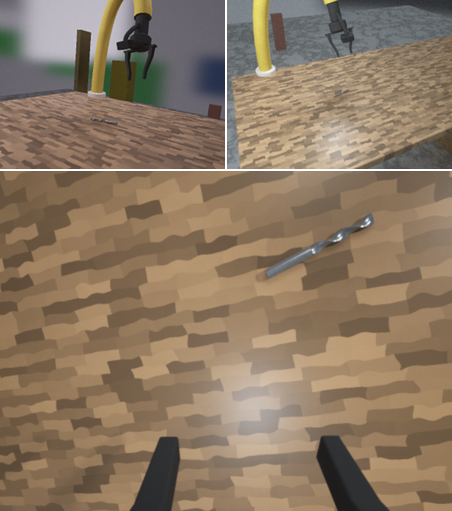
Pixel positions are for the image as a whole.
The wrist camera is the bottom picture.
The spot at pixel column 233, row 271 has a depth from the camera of 0.21 metres.
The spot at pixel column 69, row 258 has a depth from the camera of 0.24 metres.
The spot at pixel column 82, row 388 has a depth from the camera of 0.25 metres.
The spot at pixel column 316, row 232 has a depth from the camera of 0.19 metres.
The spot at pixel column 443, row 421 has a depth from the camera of 0.20 metres.
